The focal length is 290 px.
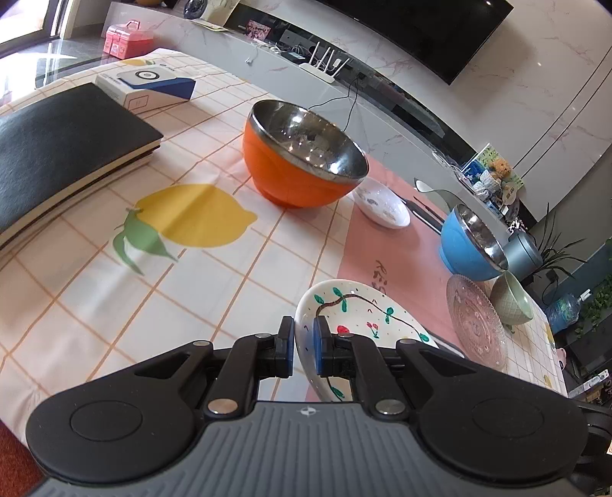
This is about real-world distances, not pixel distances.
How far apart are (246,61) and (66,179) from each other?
1466 millimetres

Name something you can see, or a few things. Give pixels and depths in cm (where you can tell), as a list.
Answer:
- clear glass plate [476,322]
- blue steel-lined bowl [471,240]: 33.1 cm
- white-blue box [148,86]: 23.9 cm
- small white dish [381,205]: 38.3 cm
- router [317,71]: 127.3 cm
- white painted plate [367,309]: 20.2 cm

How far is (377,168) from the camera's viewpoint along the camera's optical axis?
1.563 ft

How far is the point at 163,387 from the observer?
63 millimetres

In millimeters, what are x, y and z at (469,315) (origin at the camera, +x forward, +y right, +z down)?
(337, 220, 82)

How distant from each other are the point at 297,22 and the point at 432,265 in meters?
1.62

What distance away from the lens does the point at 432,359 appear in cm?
8.5

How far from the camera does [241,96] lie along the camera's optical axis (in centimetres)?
39.8

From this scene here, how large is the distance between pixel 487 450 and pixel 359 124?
148.5 centimetres

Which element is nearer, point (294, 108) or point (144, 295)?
point (144, 295)

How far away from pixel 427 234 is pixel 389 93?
4.445 ft

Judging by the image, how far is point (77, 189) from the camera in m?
0.15

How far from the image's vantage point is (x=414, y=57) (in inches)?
44.90

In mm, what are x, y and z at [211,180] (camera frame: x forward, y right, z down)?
(246, -88, -69)

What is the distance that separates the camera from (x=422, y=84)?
4.259 feet

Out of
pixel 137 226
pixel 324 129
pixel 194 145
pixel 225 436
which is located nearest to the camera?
pixel 225 436

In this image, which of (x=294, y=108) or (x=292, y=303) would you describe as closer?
(x=292, y=303)

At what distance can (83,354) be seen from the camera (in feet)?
0.37
